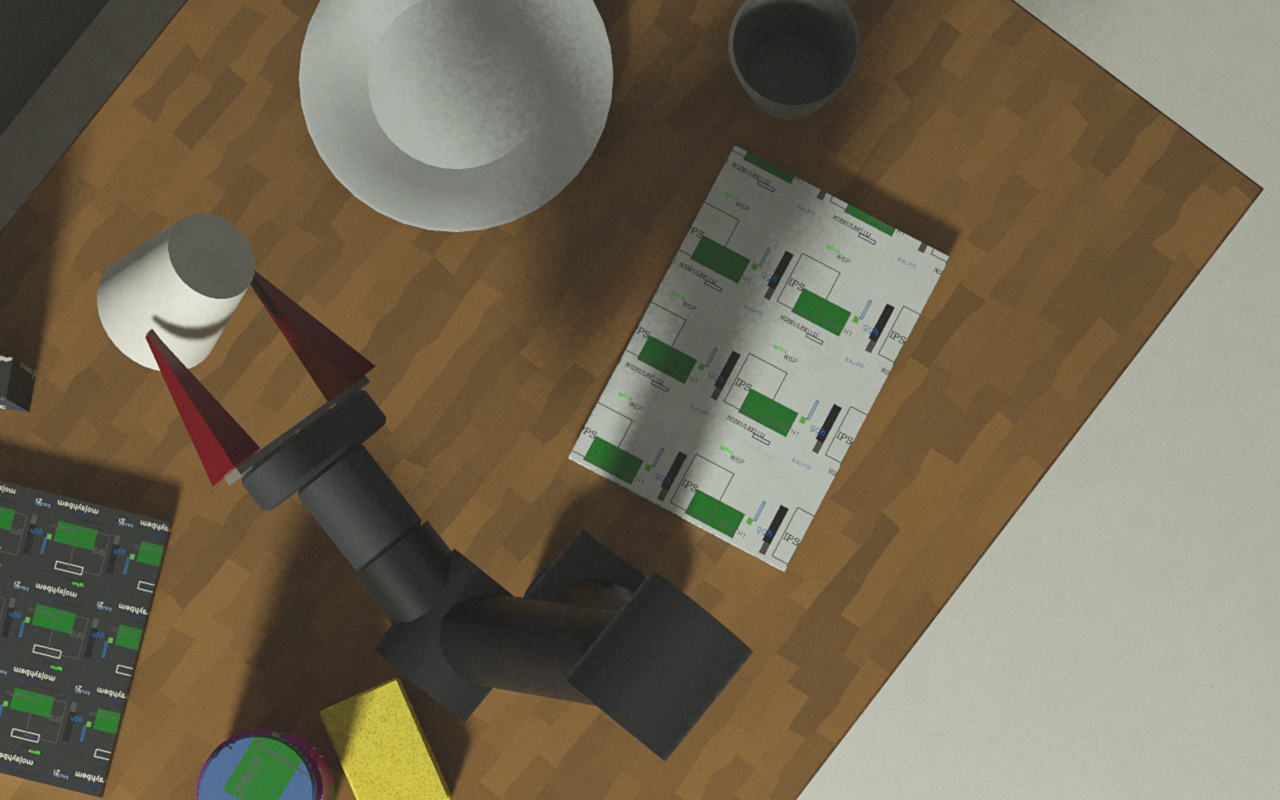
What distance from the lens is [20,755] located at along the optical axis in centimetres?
242.7

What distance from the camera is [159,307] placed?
226.0 centimetres

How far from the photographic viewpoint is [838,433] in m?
2.452

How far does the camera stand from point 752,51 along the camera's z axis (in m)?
2.474

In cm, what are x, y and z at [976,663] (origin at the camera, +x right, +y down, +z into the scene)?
(30.7, 24.0, 328.1)

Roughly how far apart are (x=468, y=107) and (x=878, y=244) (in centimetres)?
29.8

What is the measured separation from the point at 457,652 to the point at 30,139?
125.8cm

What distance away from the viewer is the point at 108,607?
2.437m

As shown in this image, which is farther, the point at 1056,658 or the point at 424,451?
the point at 1056,658

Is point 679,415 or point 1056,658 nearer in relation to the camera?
point 679,415

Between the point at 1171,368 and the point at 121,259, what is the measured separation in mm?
1299

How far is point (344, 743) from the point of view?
2.416m

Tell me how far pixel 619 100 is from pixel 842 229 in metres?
0.179

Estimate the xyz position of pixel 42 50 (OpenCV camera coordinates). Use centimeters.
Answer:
(-54.3, -31.7, 327.2)

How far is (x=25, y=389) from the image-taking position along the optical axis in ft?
8.009

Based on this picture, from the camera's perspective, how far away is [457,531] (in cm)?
245.8
